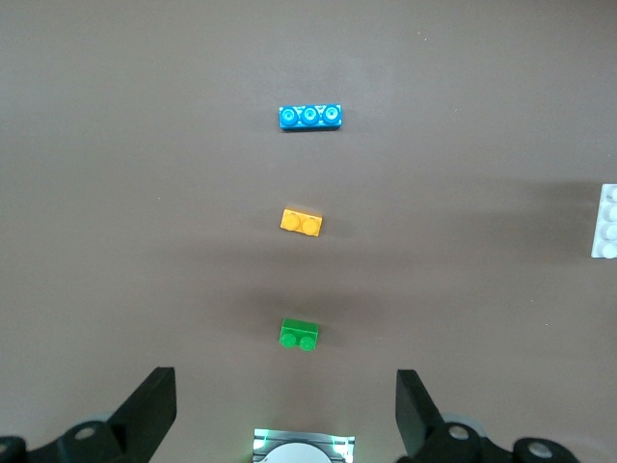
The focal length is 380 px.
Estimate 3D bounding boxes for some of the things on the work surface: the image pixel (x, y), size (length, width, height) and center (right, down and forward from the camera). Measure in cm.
blue toy brick: [320, 117]; [9.1, 3.4, 4.6]; [0.4, -17.5, 57.8] cm
green toy brick: [294, 333]; [6.2, 3.3, 5.2]; [-1.6, 17.6, 64.8] cm

